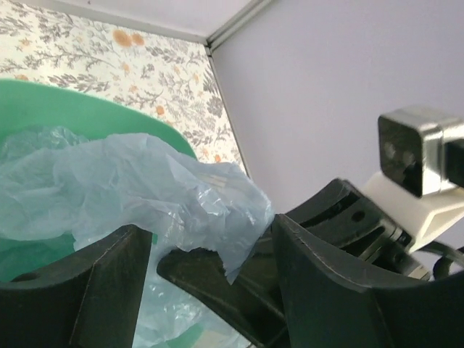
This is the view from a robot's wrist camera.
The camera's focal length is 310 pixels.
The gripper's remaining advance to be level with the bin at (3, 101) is 9.6 centimetres.
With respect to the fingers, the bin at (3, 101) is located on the left.
